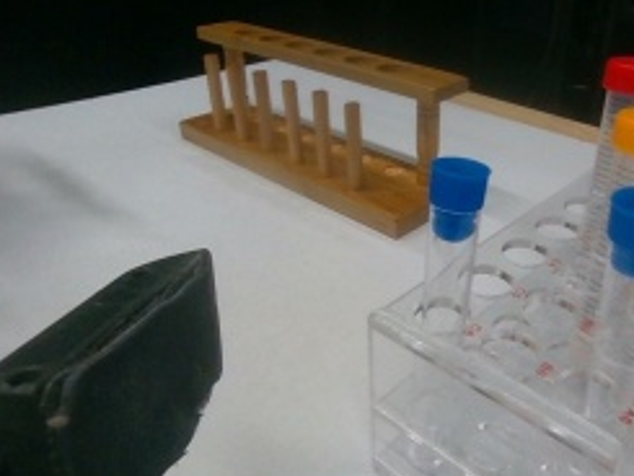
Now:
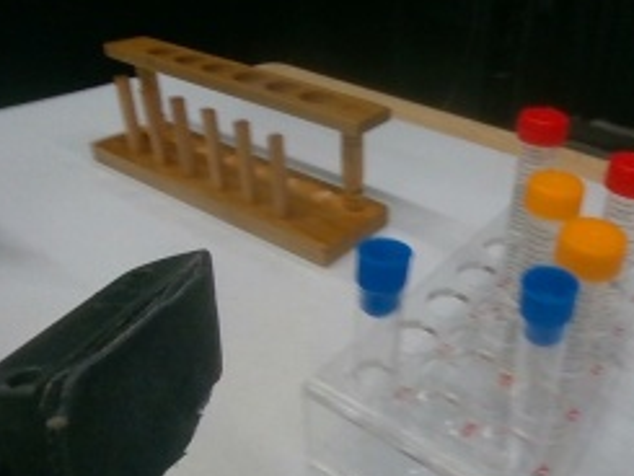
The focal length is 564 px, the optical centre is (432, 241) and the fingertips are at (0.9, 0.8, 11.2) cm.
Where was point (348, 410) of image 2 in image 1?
[415, 342]
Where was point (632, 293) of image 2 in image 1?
out of view
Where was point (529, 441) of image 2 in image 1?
[614, 385]
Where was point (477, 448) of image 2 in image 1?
[555, 388]
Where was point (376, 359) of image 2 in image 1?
[448, 298]
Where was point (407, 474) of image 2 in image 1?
[476, 414]
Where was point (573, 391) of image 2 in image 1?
out of view
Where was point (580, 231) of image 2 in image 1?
out of view
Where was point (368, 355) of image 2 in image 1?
[439, 293]
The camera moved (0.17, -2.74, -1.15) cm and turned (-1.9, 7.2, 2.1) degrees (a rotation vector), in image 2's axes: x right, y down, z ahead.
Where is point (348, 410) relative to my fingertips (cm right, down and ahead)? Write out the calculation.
In image 1: (415, 342)
Lens distortion: small
Without the rotation = (415, 342) rotated by (1.9, -7.2, -2.1) degrees = (347, 326)
Shift in y = 326 - 410 = -84 px
Pixels from centre = 326 - 241 = 85 px
Depth = (focal length · move down - pixels from centre · move ahead) / shift = (564 · (-2.74) - 85 · (-1.15)) / (-84) = (-1545.36 - (-97.75)) / (-84) = -1447.61 / (-84) = 17.2 cm
Right of the camera = (x - centre x) · depth / focal length = (348 - 432) · 17.2 / 564 = -2.6 cm
Down from the camera = (y - centre y) · depth / focal length = (410 - 241) · 17.2 / 564 = 5.2 cm
Offset = (right, down, depth) - fingertips = (-2.6, 5.2, 17.2) - (0.9, 0.8, 11.2) = (-3.5, 4.4, 6.0) cm
Would closing now pinch that exact spot? no
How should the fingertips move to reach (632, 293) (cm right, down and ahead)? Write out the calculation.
In image 1: out of view, so can't triangulate
Estimated depth ≈ 23.0 cm
Right of the camera = (x - centre x) · depth / focal length = (632 - 432) · 23.0 / 564 = 8.2 cm
Down from the camera = (y - centre y) · depth / focal length = (293 - 241) · 23.0 / 564 = 2.1 cm
Offset = (right, down, depth) - fingertips = (8.2, 2.1, 23.0) - (0.9, 0.8, 11.2) = (7.3, 1.3, 11.8) cm
Would closing now pinch that exact spot? no
